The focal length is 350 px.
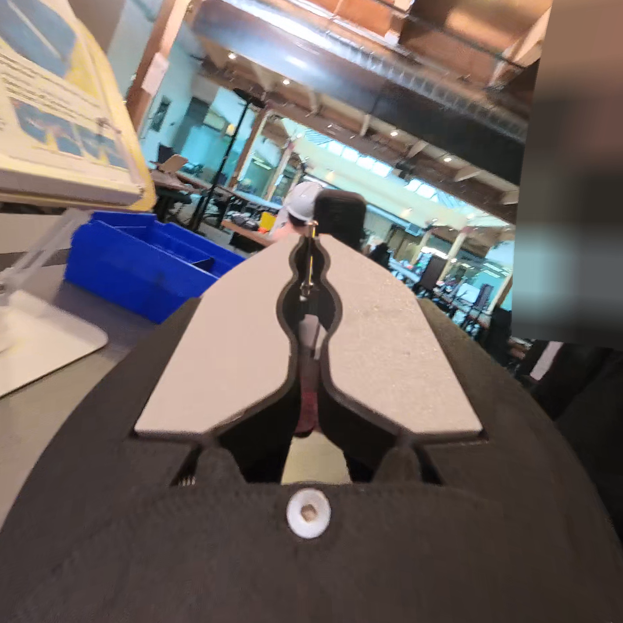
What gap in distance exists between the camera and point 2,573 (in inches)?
2.03

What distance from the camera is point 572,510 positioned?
0.06 meters

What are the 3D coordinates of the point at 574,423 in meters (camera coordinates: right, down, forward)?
(0.224, 0.092, 0.317)

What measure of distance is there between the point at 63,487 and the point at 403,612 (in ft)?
0.17

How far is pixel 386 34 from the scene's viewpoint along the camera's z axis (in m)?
3.40

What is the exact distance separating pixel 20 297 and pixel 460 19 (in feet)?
14.05

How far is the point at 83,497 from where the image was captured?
5.8cm

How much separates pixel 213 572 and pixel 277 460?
0.31m

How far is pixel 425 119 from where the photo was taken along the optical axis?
152.95 inches

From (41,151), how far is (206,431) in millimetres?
325

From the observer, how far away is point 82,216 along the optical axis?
1.148ft

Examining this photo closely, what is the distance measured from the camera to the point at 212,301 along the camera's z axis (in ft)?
0.31

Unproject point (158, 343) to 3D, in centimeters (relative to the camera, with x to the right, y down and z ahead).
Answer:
(-3.5, 0.6, 8.2)

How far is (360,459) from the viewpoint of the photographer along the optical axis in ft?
0.25

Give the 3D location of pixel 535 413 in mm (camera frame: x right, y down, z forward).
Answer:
(42, 18, 69)

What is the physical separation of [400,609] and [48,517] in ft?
0.16

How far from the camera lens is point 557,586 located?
47 mm

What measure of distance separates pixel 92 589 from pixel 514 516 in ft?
0.19
